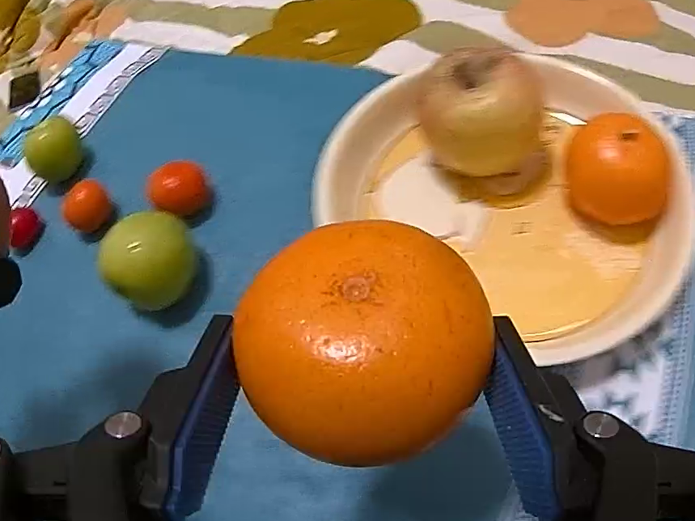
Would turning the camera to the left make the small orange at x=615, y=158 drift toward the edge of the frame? yes
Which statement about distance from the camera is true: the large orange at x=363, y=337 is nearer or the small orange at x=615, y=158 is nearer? the large orange is nearer
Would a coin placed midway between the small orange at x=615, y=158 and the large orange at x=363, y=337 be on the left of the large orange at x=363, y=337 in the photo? no
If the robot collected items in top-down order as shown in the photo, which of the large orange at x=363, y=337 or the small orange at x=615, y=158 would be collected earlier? the small orange
